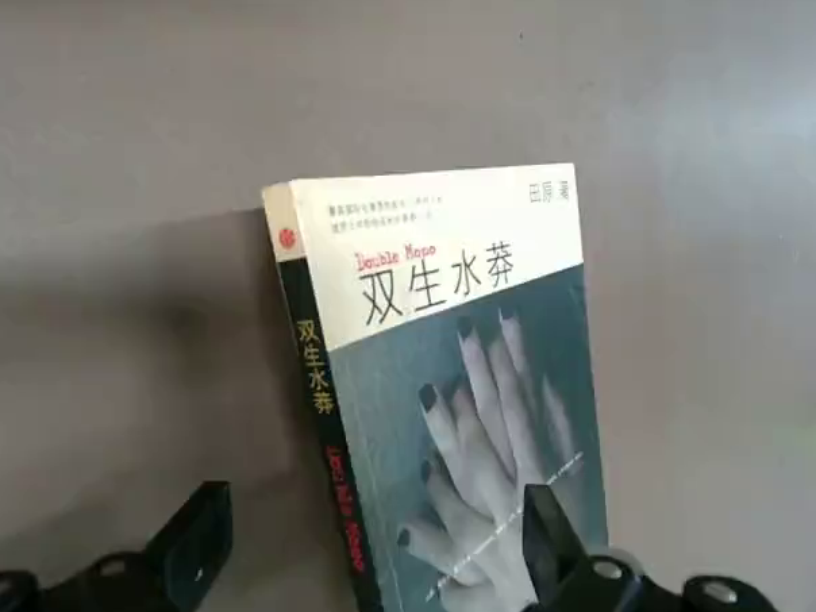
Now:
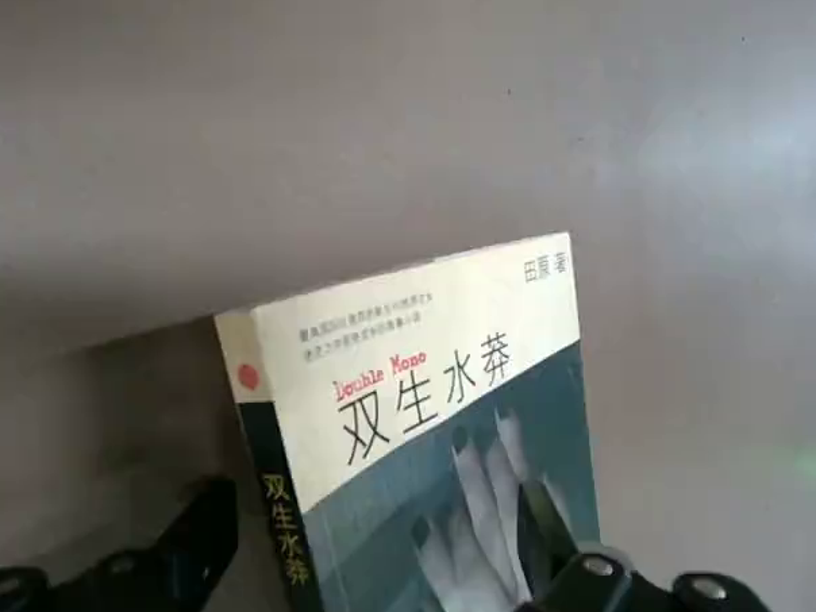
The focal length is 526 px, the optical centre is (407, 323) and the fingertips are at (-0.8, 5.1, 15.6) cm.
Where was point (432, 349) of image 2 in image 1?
[442, 244]
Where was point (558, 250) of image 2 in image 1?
[562, 178]
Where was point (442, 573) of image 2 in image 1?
[446, 434]
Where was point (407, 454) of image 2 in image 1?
[418, 329]
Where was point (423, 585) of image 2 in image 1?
[429, 441]
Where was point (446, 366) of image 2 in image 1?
[454, 262]
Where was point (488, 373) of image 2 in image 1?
[492, 276]
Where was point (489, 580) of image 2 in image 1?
[490, 457]
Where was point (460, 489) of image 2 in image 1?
[464, 370]
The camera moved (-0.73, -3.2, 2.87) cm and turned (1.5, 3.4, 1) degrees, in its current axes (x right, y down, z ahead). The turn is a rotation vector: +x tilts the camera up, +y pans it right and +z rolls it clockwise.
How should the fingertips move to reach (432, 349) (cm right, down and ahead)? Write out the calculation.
Same point in image 1: (442, 244)
Lens distortion: small
Without the rotation = (442, 244) rotated by (-1.5, -3.4, -1) degrees = (409, 258)
Shift in y = 258 - 349 = -91 px
Pixels from centre = 258 - 323 = -65 px
Depth = (focal length * move down - pixels from centre * move ahead) / shift = (526 * (-3.2) - (-65) * 2.87) / (-91) = (-1683.2 - (-186.55)) / (-91) = -1496.65 / (-91) = 16.4 cm
Right of the camera = (x - centre x) * depth / focal length = (432 - 407) * 16.4 / 526 = 0.8 cm
Down from the camera = (y - centre y) * depth / focal length = (349 - 323) * 16.4 / 526 = 0.8 cm
Offset = (right, down, depth) - fingertips = (0.8, 0.8, 16.4) - (-0.8, 5.1, 15.6) = (1.6, -4.3, 0.8) cm
Is that point where the fingertips would close? no
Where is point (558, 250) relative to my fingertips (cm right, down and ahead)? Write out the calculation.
Same point in image 1: (562, 178)
Lens distortion: small
Without the rotation = (562, 178) rotated by (-1.5, -3.4, -1) degrees = (525, 192)
Shift in y = 192 - 250 = -58 px
Pixels from centre = 192 - 323 = -131 px
Depth = (focal length * move down - pixels from centre * move ahead) / shift = (526 * (-3.2) - (-131) * 2.87) / (-58) = (-1683.2 - (-375.97)) / (-58) = -1307.23 / (-58) = 22.5 cm
Right of the camera = (x - centre x) * depth / focal length = (558 - 407) * 22.5 / 526 = 6.5 cm
Down from the camera = (y - centre y) * depth / focal length = (250 - 323) * 22.5 / 526 = -3.1 cm
Offset = (right, down, depth) - fingertips = (6.5, -3.1, 22.5) - (-0.8, 5.1, 15.6) = (7.3, -8.2, 6.9) cm
Is that point where the fingertips would close? no
